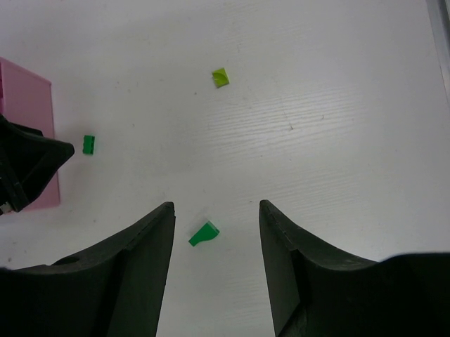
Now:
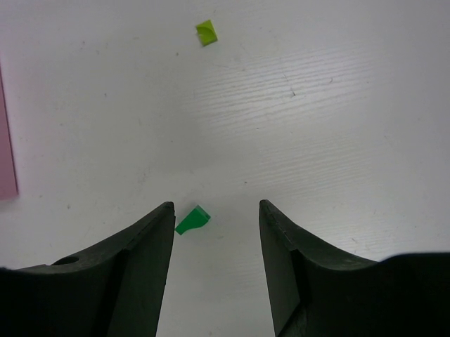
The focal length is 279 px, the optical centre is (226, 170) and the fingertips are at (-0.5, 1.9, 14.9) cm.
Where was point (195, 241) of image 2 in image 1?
[205, 253]
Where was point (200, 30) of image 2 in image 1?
[215, 75]
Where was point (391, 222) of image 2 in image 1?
[377, 238]
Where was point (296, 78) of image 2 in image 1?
[293, 115]
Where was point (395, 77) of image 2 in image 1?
[376, 116]
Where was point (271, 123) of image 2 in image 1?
[272, 152]
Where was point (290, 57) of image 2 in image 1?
[289, 98]
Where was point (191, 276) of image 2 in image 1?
[201, 284]
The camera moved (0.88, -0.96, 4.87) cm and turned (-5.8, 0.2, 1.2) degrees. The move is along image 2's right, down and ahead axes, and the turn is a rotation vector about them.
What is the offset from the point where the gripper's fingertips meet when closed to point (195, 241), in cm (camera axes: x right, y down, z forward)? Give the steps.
Match in image 1: (205, 253)
Lens distortion: small
Without the rotation = (205, 253) rotated by (5.8, -0.2, -1.2) degrees = (206, 223)
Disparity in y = 223 - 241 = -18 px
Pixels from centre = 223 - 170 = 53 px
Depth = (focal length * move down - pixels from centre * move ahead) / disparity = (279 * (-0.96) - 53 * 4.87) / (-18) = (-267.84 - 258.11) / (-18) = -525.95 / (-18) = 29.2 cm
Right of the camera = (x - centre x) * depth / focal length = (195 - 226) * 29.2 / 279 = -3.2 cm
Down from the camera = (y - centre y) * depth / focal length = (241 - 170) * 29.2 / 279 = 7.4 cm
From the fingertips = (right, down, depth) - fingertips = (-3.2, 7.4, 29.2) - (-0.5, 1.9, 14.9) = (-2.7, 5.5, 14.3) cm
Between the fingers? no
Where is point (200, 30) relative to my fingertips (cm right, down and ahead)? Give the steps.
Match in image 1: (215, 75)
Lens distortion: small
Without the rotation = (215, 75) rotated by (5.8, -0.2, -1.2) degrees = (211, 43)
Disparity in y = 43 - 30 = 13 px
Pixels from centre = 43 - 170 = -127 px
Depth = (focal length * move down - pixels from centre * move ahead) / disparity = (279 * (-0.96) - (-127) * 4.87) / 13 = (-267.84 - (-618.49)) / 13 = 350.65 / 13 = 27.0 cm
Right of the camera ≈ -2.5 cm
Down from the camera ≈ -13.8 cm
From the fingertips = (right, down, depth) - fingertips = (-2.5, -13.8, 27.0) - (-0.5, 1.9, 14.9) = (-2.0, -15.7, 12.1) cm
Between the fingers? no
